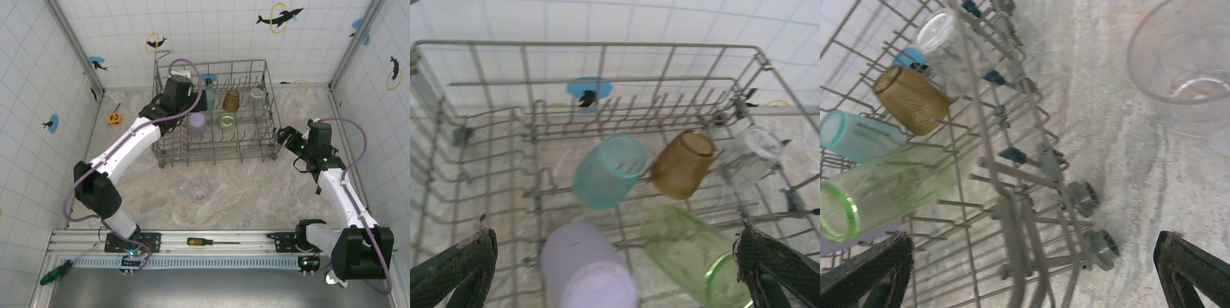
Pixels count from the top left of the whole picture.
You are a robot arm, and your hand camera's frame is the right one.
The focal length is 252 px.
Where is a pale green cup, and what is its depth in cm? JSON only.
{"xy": [881, 189], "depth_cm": 25.8}
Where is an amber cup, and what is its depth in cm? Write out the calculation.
Location: (910, 100)
Edges: (881, 73), (935, 119)
Apparent size = sqrt((935 - 881)^2 + (119 - 73)^2) = 71 px
Physical size ≈ 8.9 cm
Distance from the camera = focal length * physical size / apparent size = 252 * 8.9 / 71 = 31.6 cm
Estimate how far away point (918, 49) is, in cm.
27.2
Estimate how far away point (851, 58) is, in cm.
49.9
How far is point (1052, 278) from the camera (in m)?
0.253
